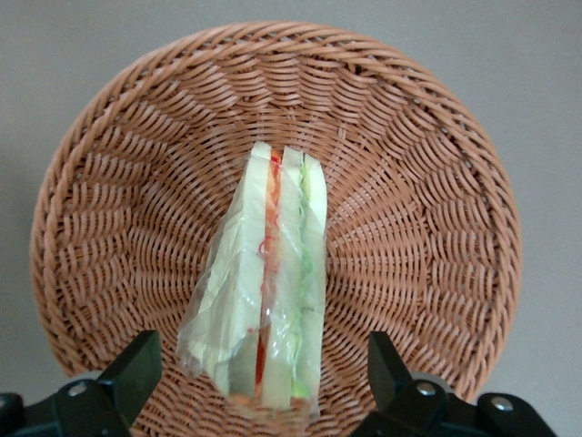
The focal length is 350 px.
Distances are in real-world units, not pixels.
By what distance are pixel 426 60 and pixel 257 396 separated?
0.766 feet

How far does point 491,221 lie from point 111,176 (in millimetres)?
237

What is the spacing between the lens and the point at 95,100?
0.193m

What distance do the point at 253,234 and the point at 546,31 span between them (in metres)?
0.243

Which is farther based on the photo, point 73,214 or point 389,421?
point 73,214

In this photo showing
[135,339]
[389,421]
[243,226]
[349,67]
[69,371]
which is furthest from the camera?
[69,371]

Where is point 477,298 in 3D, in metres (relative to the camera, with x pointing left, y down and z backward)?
(-0.118, 0.048, -0.225)

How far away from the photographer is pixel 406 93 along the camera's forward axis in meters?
0.197

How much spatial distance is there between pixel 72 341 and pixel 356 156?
219 millimetres

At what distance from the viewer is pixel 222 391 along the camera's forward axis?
150 mm

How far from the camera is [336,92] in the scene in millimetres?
216

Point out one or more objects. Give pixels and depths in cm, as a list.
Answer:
- sandwich (268, 282): 16.2 cm
- reddish-brown wicker basket (427, 182): 23.2 cm

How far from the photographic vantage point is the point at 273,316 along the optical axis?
0.508 feet

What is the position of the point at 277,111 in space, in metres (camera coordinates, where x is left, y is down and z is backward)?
(0.011, -0.075, -0.236)

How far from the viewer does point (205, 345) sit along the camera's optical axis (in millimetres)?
175

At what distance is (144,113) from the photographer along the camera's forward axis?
210 mm

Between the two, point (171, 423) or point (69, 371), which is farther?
point (171, 423)

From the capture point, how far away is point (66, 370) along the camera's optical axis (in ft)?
0.720
